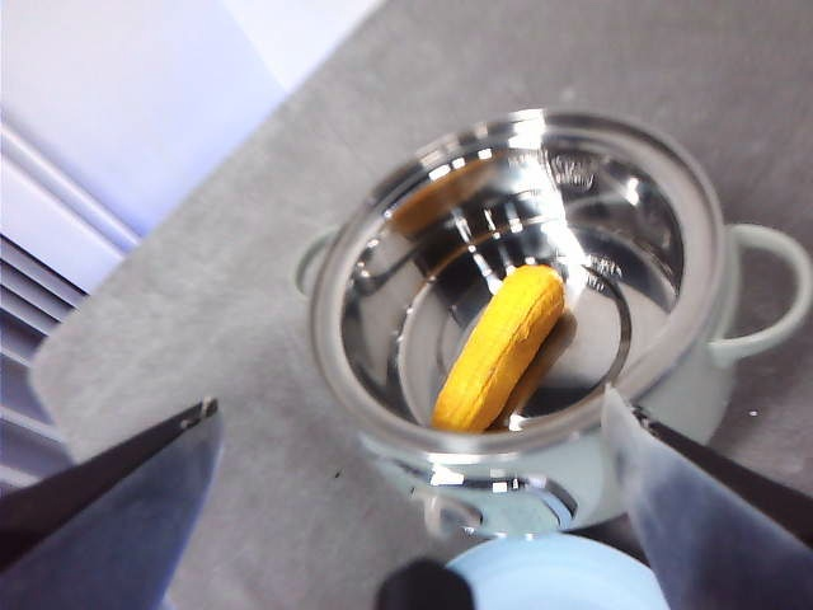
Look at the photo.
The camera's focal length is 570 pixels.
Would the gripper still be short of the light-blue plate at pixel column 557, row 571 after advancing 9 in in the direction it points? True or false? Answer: False.
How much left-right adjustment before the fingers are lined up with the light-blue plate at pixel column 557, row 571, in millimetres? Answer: Right 82 mm.
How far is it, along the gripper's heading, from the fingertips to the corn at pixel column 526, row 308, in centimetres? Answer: 20.8 cm.
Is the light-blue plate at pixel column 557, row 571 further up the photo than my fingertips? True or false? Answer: False.
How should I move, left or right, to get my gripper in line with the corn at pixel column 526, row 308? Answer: Right.
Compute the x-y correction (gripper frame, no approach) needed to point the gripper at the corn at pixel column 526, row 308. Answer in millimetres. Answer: Right 67 mm; down 57 mm.
